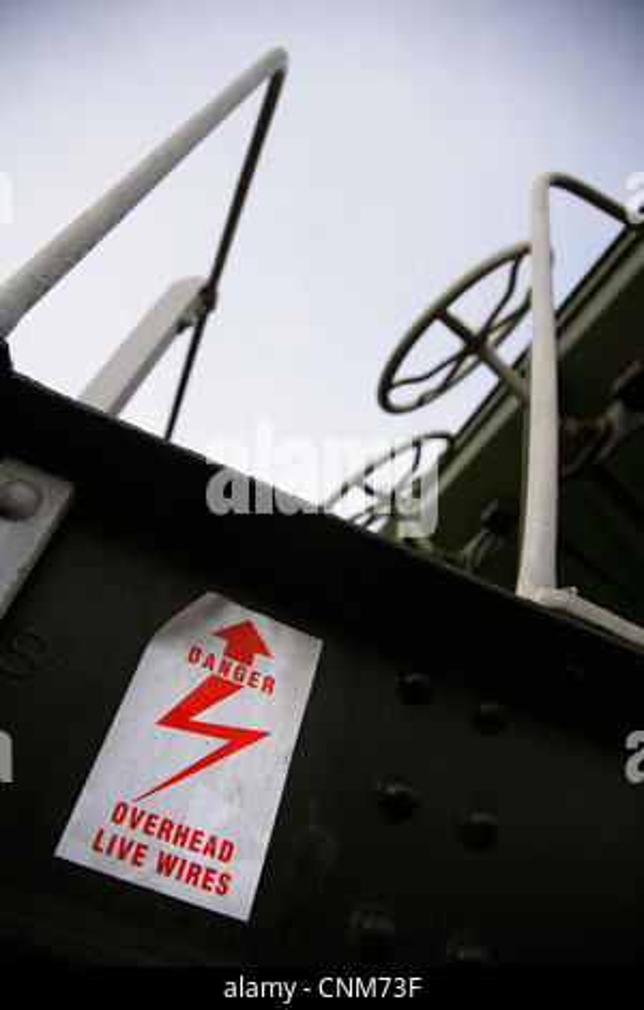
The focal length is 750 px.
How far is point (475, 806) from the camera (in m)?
0.55
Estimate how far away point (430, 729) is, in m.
0.57
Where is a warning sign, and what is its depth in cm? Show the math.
Position in the image: (198, 757)
Endpoints: (147, 886), (254, 615)
Size in the image = √((254 − 147)² + (886 − 615)²) = 291 px
Actual size ≈ 18.9 cm
Distance = focal length × actual size ÷ size in the image = 750 × 18.9 ÷ 291 = 48.7 cm
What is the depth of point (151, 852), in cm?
45.6
